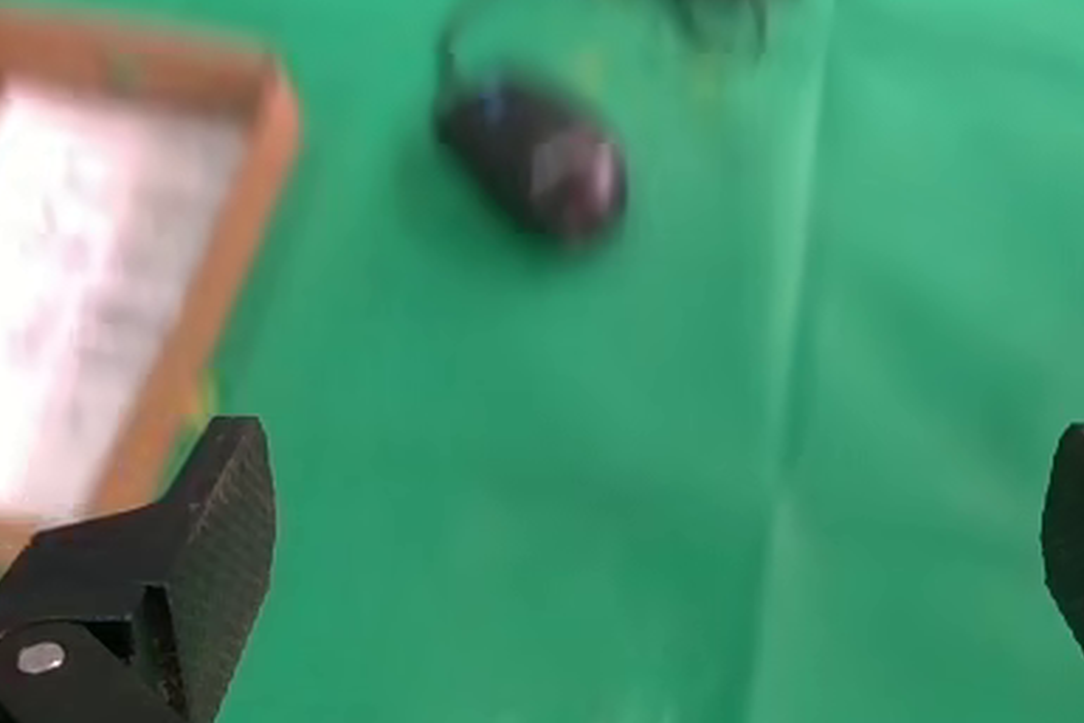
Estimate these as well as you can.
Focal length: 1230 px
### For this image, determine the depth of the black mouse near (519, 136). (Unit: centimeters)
49.1 cm.

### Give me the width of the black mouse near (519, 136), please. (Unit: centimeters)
5.3 cm.

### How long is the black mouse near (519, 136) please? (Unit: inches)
3.3 in.

